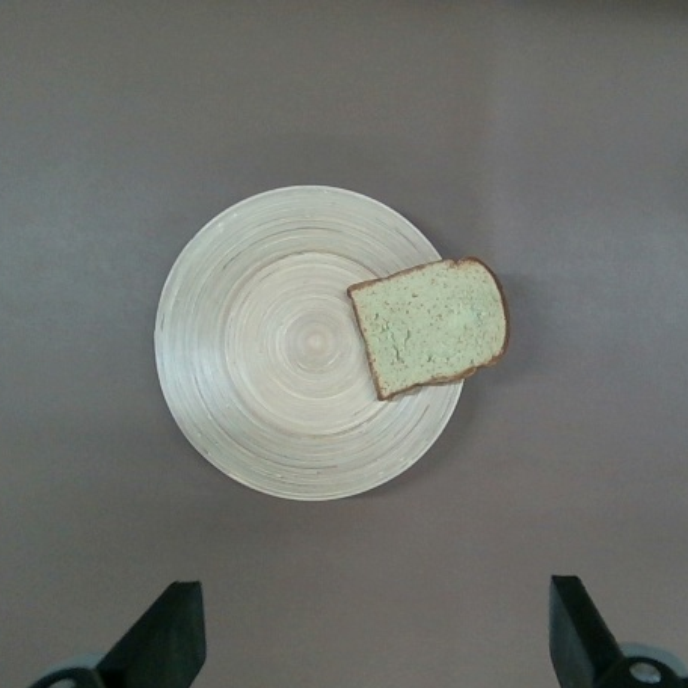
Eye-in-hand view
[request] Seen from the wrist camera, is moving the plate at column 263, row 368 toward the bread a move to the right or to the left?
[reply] Right.
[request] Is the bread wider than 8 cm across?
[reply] Yes.
